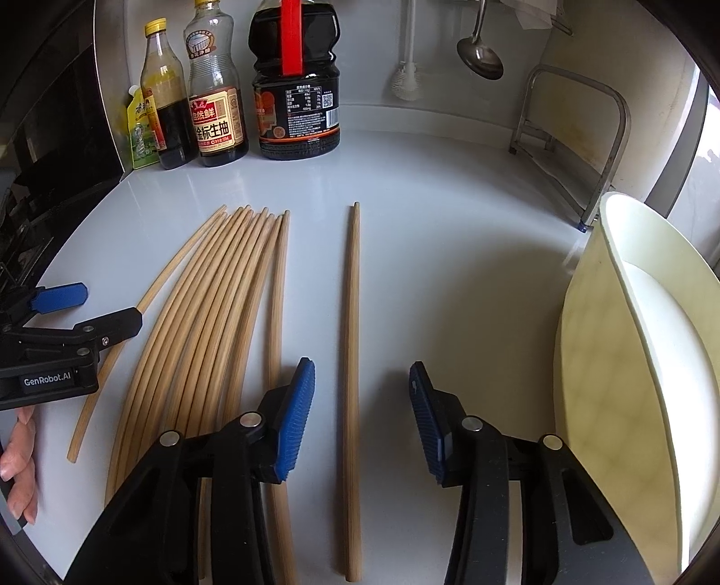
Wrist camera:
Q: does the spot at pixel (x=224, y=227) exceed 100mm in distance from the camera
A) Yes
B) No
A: A
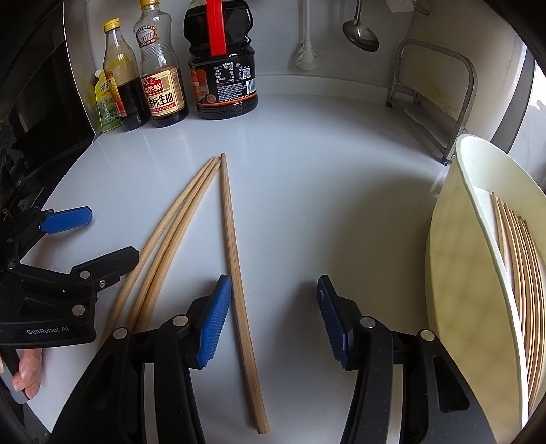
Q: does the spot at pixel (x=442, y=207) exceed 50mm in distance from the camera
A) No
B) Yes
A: B
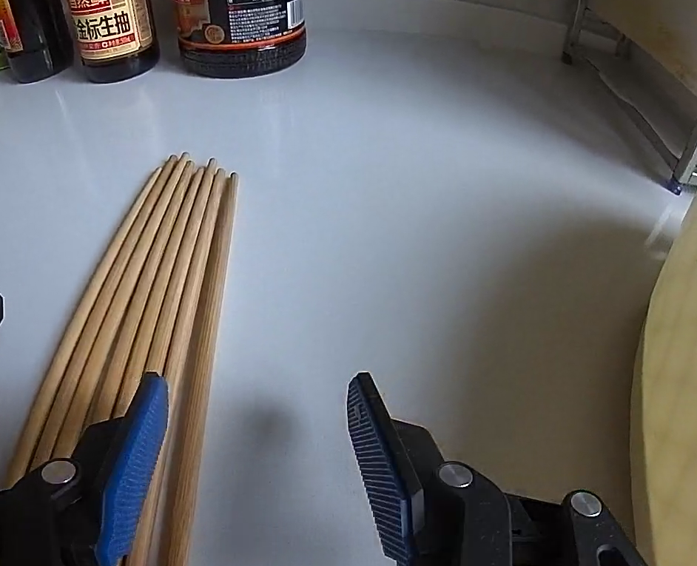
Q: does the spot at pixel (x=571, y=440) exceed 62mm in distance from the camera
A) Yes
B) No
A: A
